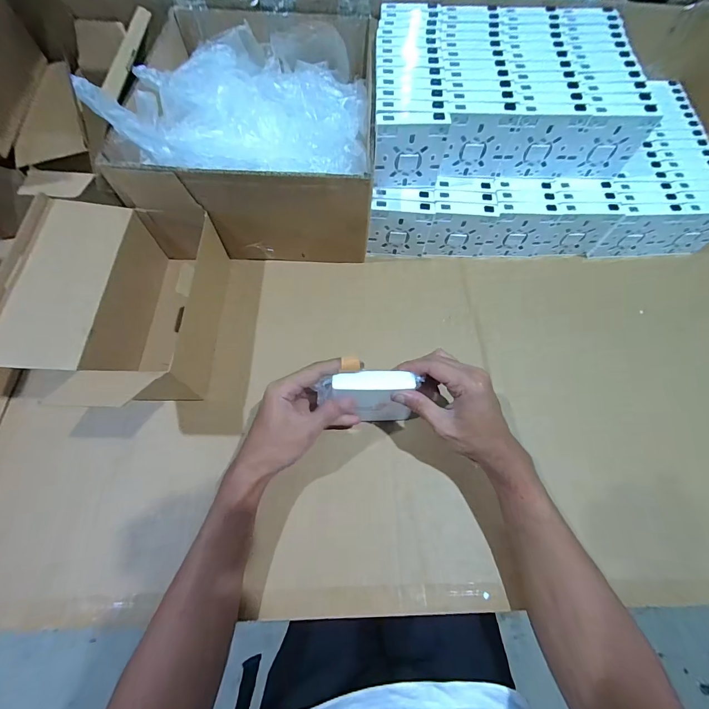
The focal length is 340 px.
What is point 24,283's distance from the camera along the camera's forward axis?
36.3 cm

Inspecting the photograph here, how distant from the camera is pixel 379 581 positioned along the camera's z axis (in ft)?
1.161

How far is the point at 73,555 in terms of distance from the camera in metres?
0.355

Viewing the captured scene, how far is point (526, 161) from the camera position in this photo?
1.531ft

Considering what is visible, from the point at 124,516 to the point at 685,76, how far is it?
3.486 ft

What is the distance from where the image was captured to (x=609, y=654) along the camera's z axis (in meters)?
0.283

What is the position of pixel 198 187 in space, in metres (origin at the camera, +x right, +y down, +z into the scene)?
(-0.180, -0.193, 0.398)

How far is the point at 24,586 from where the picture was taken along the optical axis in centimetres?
33.8

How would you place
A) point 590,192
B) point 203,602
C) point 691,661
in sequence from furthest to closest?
point 691,661 → point 590,192 → point 203,602

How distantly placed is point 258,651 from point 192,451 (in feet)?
0.991

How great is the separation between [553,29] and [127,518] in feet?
2.700

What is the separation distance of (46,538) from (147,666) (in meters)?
0.187

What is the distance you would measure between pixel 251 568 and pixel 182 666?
86 millimetres

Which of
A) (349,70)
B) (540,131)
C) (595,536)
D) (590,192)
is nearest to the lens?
(595,536)

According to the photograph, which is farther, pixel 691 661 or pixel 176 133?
pixel 691 661

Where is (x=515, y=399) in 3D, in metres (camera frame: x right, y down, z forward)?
(0.209, 0.059, 0.448)

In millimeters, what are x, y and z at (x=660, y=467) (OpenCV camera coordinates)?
(353, 131, 398)

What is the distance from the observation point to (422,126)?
39.9 cm

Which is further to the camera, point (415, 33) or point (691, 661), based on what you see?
point (691, 661)

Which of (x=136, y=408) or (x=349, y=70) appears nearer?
(x=136, y=408)

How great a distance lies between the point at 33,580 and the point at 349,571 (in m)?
0.314

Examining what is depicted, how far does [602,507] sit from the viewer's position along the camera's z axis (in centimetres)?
38.6

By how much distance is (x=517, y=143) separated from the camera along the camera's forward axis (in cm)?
44.4
